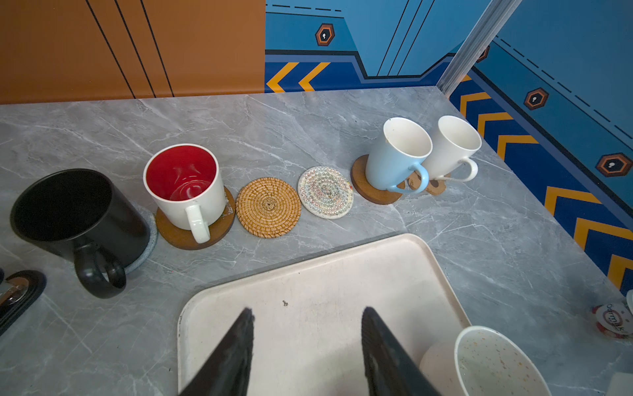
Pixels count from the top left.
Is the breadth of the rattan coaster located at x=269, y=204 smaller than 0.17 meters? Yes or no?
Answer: Yes
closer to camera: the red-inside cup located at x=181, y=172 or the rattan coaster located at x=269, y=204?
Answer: The red-inside cup
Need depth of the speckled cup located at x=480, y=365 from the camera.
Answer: 0.266 meters
